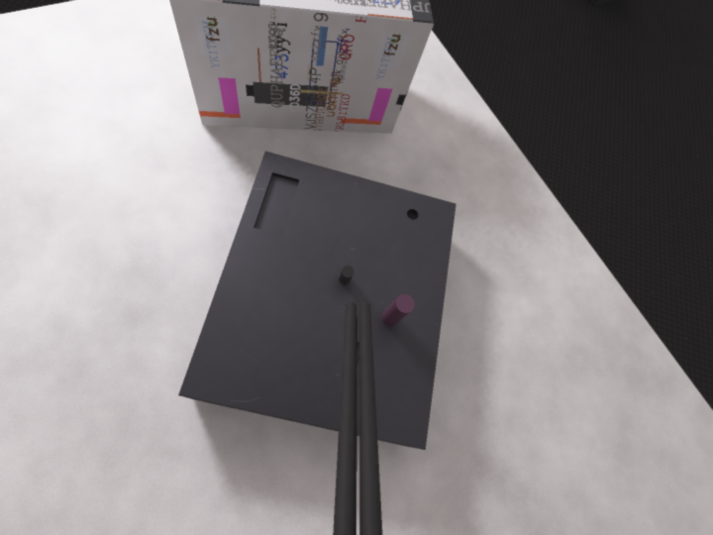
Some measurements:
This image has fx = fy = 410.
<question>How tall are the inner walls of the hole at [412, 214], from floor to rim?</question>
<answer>0.2 inches</answer>
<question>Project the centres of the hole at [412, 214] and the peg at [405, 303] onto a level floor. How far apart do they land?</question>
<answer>3.0 inches</answer>
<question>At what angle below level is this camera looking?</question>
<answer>67 degrees</answer>
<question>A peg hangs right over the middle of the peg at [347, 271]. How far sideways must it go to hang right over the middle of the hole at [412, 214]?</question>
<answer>2.7 inches</answer>
